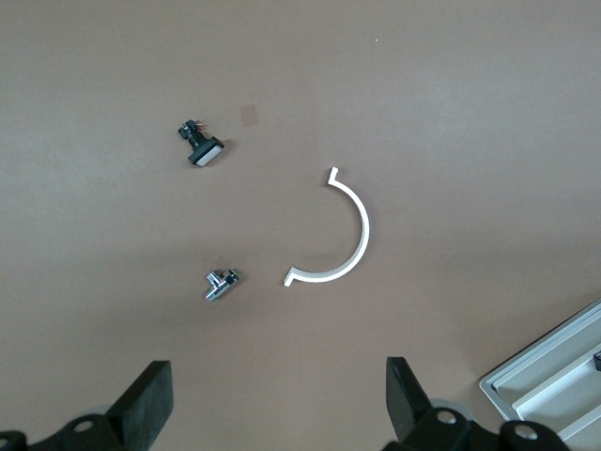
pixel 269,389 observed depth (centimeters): 60.6
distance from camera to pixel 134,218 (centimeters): 56.7
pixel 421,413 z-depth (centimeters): 11.2
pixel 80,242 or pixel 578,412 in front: pixel 578,412
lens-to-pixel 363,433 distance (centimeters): 61.6
